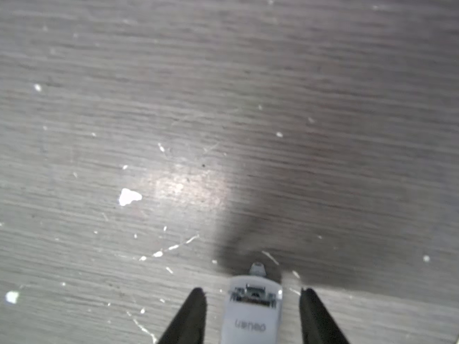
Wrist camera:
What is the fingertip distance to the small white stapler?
The fingertips are 0.012 metres from the small white stapler.

